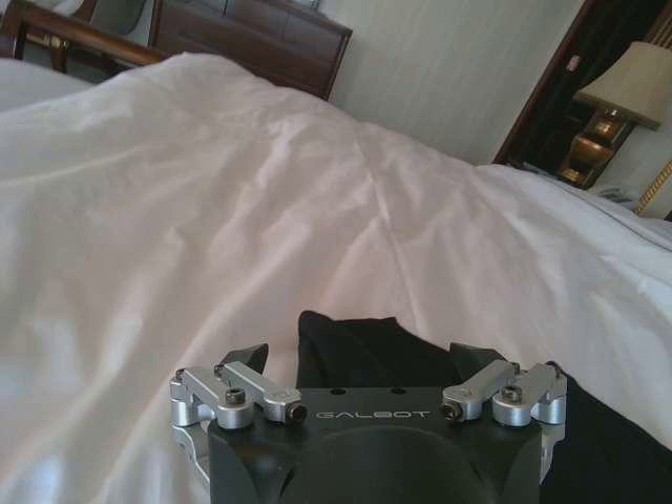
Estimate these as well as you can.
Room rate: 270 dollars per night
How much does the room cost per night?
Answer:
The room costs 270 dollars per night.
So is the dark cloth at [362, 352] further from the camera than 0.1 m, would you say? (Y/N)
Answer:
Y
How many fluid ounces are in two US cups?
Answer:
There are 16 US fluid ounces in two US cups.
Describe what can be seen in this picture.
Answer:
A black gripper with silver linkages is held over a piece of dark fabric on white bedding, with a lamp and wooden furniture in the background.
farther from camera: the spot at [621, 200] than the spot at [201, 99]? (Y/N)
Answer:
Y
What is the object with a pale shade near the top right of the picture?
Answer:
A lamp
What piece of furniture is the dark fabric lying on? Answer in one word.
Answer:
Bed
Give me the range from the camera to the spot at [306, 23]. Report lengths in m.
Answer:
The distance from the camera to the spot at [306, 23] is 2.52 m.
